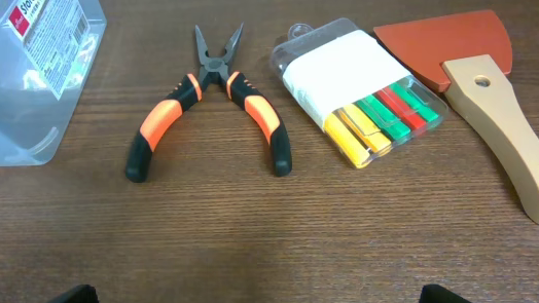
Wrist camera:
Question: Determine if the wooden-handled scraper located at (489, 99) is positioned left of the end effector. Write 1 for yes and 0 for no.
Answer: 0

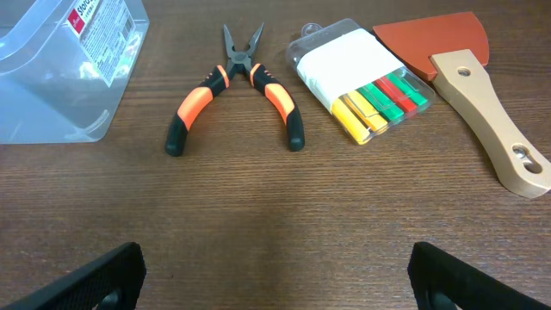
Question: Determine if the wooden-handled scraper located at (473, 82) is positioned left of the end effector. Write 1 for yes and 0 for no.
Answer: 0

